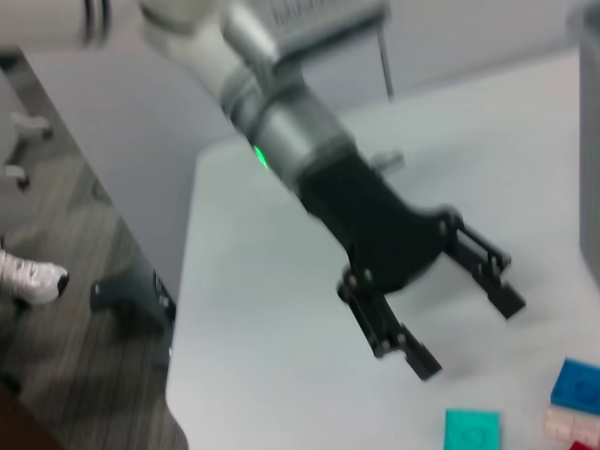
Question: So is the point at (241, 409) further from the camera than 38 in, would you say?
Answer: No

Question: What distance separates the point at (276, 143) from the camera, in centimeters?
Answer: 34.2 cm

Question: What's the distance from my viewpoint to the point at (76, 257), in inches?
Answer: 71.5 in

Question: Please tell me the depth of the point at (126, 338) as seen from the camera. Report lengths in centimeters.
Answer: 150.0 cm

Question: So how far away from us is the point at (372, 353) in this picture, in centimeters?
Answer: 41.6 cm

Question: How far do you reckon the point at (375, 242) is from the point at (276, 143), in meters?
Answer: 0.080 m

